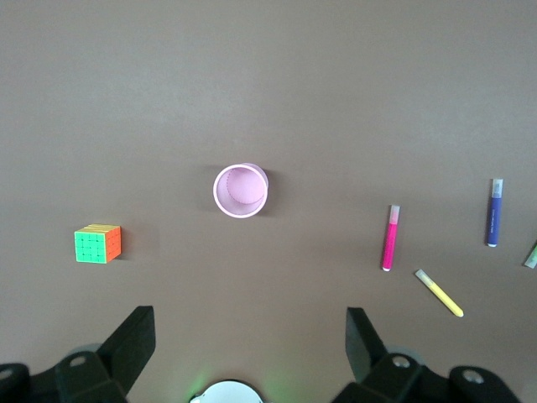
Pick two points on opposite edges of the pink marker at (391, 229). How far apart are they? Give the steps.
True size ≈ 13.1 cm
Edge pixels: (386, 271), (395, 205)
Apparent size = √((395 - 386)² + (271 - 205)²) = 67 px
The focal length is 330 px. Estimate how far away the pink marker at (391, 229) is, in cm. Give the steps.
Depth = focal length · true size / apparent size = 330 · 13.1 / 67 = 64.5 cm
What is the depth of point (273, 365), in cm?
70.6
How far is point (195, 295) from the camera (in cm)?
68.4
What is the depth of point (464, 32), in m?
0.57
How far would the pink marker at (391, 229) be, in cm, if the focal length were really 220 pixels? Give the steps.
Depth = focal length · true size / apparent size = 220 · 13.1 / 67 = 43.0 cm
